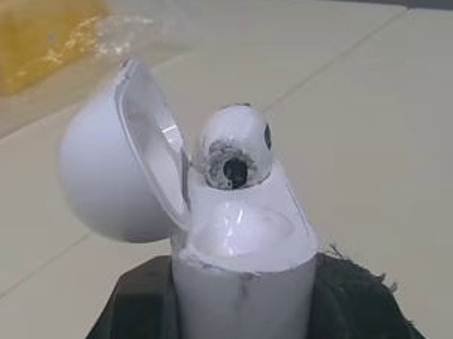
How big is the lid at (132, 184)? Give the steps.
True span ≈ 2.1 cm
Edge pixels: (93, 96), (157, 240)
Span in pixels = √((157 - 93)² + (240 - 96)²) = 158 px
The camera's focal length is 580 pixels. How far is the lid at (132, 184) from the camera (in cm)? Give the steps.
Distance = focal length · true span / span in pixels = 580 · 2.1 / 158 = 7.7 cm
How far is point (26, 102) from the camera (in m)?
0.464
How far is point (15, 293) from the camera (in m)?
0.267
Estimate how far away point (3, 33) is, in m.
0.468
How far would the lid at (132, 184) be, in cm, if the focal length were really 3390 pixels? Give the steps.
Distance = focal length · true span / span in pixels = 3390 · 2.1 / 158 = 45.1 cm
